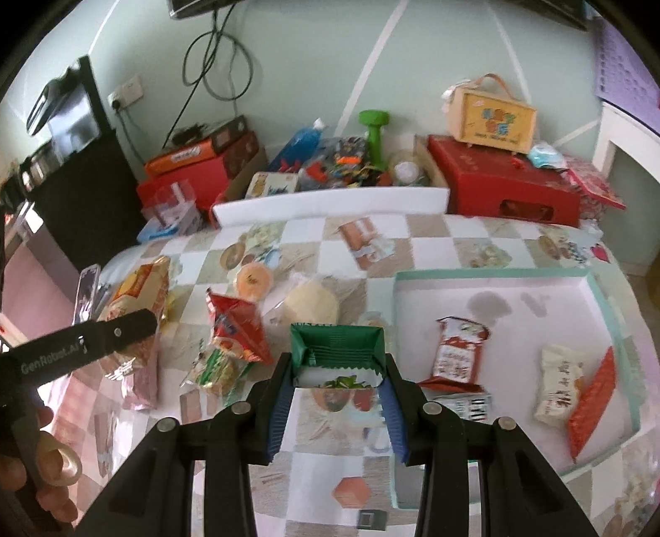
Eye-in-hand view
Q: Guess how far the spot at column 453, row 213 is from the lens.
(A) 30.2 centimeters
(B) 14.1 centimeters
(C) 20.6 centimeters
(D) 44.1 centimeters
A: (D)
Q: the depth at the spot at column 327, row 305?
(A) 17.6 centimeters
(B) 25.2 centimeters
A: (B)
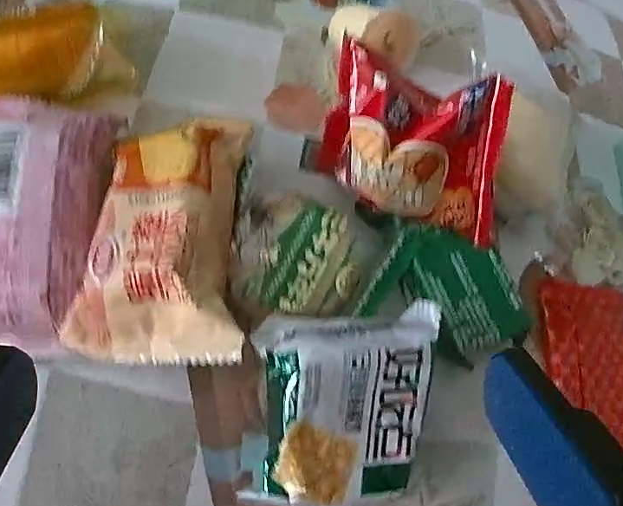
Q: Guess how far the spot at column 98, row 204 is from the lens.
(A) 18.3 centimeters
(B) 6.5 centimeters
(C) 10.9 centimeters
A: (A)
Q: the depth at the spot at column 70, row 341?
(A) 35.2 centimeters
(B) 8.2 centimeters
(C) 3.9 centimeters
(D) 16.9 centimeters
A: (D)
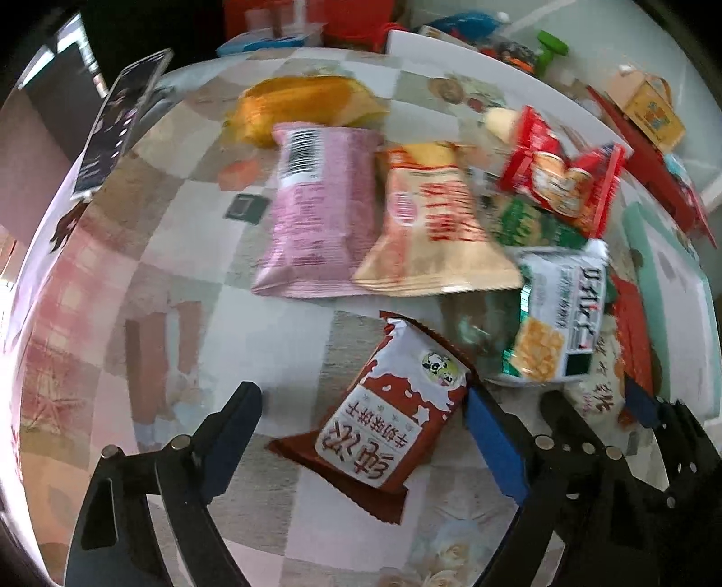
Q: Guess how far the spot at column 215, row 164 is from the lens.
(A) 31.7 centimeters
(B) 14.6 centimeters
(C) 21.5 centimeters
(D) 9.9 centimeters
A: (B)
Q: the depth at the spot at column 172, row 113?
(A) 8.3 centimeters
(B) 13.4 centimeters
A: (B)
